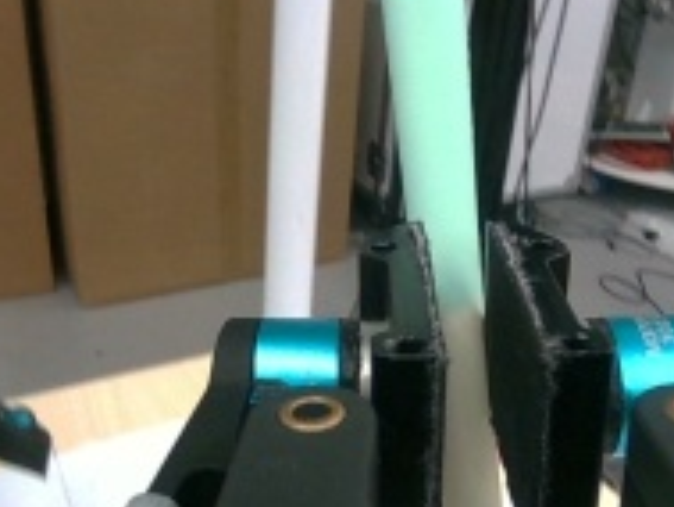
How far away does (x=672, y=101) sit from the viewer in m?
2.852

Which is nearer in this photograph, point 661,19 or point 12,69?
point 12,69

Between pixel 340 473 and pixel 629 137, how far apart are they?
119.62 inches

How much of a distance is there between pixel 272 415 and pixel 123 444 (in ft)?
1.699

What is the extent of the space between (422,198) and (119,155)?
6.074 ft

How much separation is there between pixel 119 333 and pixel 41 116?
557mm

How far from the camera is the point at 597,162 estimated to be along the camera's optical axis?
2818 millimetres

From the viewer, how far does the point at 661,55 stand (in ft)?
9.331

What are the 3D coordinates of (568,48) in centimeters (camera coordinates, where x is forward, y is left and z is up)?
(237.0, -72.1, 63.4)

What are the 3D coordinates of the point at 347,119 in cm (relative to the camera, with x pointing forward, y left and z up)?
(201.0, -3.2, 34.4)

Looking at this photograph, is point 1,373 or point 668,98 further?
point 668,98

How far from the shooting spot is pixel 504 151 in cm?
139.2

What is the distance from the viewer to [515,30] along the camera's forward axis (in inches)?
49.37

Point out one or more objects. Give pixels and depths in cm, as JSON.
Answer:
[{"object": "mint-green handle", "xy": [426, 66], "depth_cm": 11.9}]

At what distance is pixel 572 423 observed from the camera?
0.071m

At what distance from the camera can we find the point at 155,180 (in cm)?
194.0

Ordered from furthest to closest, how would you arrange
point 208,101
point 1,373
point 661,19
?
point 661,19 → point 208,101 → point 1,373

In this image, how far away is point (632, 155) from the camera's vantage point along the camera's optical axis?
9.298 feet
